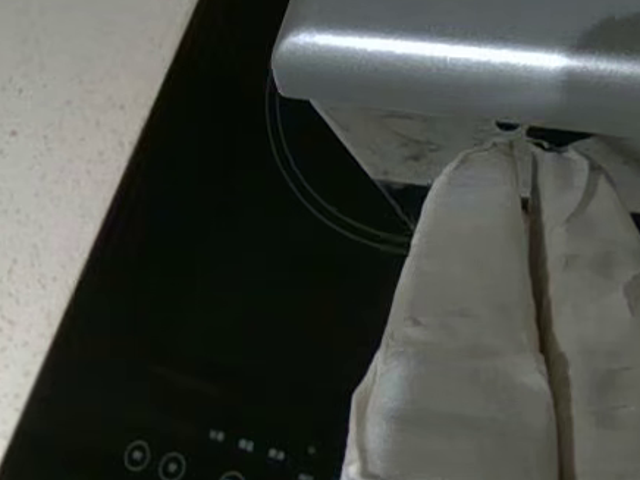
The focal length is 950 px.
Q1. The point at [94, 413] or the point at [154, 9]: which one is farther away from the camera? Reply in plain English.
A1. Farther: the point at [154, 9]

Q2. Roughly how far is the point at [154, 9] from the point at [173, 226] in the actual scene? Reply in plain English.
A2. That's roughly 14.1 centimetres.

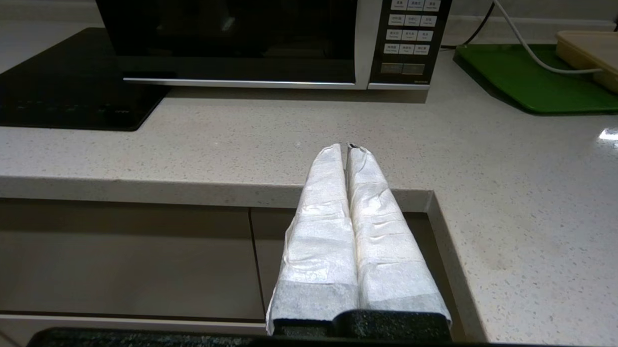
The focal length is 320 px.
Q3. The point at [409, 65] or the point at [530, 40]: which one is farther away from the camera? Reply in plain English.
A3. Farther: the point at [530, 40]

Q4. Roughly how far is the point at [511, 282] from the point at [530, 40] in the actual scene? Reply in plain English.
A4. That's roughly 73.2 centimetres.

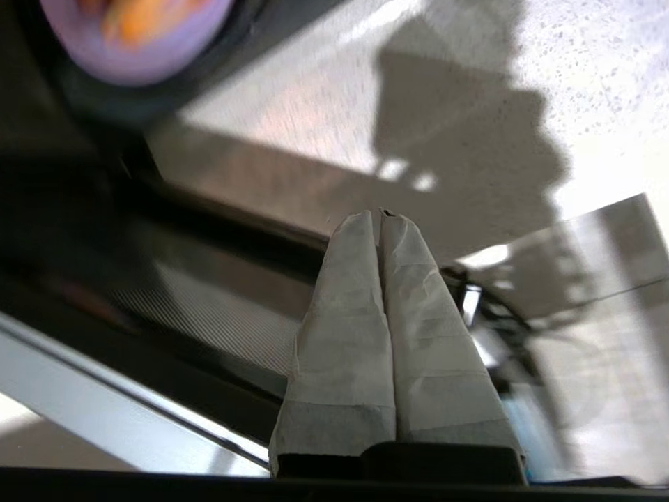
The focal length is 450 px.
Q5. The point at [565, 97] or the point at [280, 120]: which one is farther away from the camera? Reply in plain English.
A5. Farther: the point at [280, 120]

Q6. Roughly how far is the point at [529, 278] from the point at [562, 305] in the actual scene? Reply in plain English.
A6. That's roughly 3.5 centimetres.

